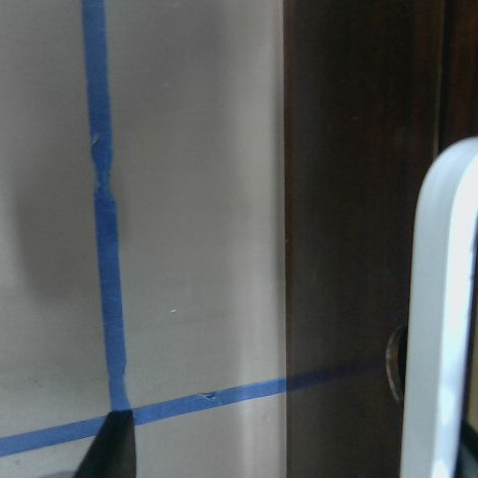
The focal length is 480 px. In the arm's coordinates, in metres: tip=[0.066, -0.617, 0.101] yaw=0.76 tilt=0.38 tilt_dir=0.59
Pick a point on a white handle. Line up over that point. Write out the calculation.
White handle: pixel (441, 308)
Spot straight below the gripper: (189, 321)
Error right in the picture ~ 0.032 m
Error up in the picture ~ 0.045 m
Picture right, in the arm's axes = (cos(yaw), sin(yaw)) = (cos(0.76), sin(0.76)) = (0.725, 0.689)
Picture up, in the arm's axes = (-sin(yaw), cos(yaw)) = (-0.689, 0.725)
Move = error right * picture right + error up * picture up = 0.032 * (0.725, 0.689) + 0.045 * (-0.689, 0.725) = (-0.008, 0.055) m
Target = tip + move = (0.066, -0.617) + (-0.008, 0.055) = (0.058, -0.562) m
Distance to move = sqrt((-0.008)**2 + 0.055**2) = 0.056 m
Lined up already (within 0.02 m)? 0.056 >= 0.02, so no
